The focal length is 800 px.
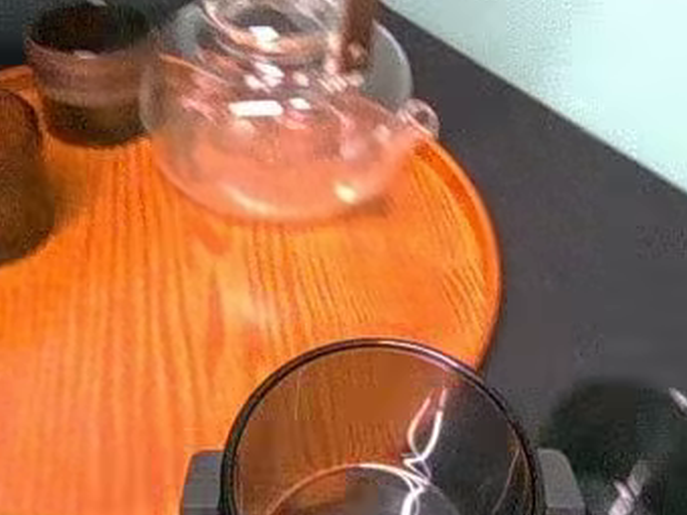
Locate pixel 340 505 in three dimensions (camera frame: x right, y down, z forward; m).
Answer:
(-0.001, 0.063, 0.203)

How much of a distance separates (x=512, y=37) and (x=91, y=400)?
14.88 inches

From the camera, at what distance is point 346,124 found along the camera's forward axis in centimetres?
37.2

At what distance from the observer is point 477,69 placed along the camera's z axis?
0.557 m

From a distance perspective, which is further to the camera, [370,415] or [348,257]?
[348,257]

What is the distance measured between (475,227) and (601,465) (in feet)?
0.469

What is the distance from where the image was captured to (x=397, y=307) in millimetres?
370

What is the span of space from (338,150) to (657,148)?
22.7 centimetres

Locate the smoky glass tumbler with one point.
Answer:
(376, 471)

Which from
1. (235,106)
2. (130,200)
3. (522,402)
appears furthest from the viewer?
(130,200)

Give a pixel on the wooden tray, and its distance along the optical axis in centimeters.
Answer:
[146,350], 34.0 centimeters

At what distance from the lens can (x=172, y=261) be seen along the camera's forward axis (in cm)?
38.3

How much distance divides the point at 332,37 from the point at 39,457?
0.709 feet

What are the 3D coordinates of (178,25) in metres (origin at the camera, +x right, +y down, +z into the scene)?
(-0.084, -0.119, 0.405)

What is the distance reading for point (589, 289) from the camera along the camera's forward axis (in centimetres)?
39.5

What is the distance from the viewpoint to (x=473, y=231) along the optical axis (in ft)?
1.356

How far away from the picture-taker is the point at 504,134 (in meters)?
0.497

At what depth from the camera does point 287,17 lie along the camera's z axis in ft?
1.227

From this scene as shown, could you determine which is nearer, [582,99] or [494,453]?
[494,453]
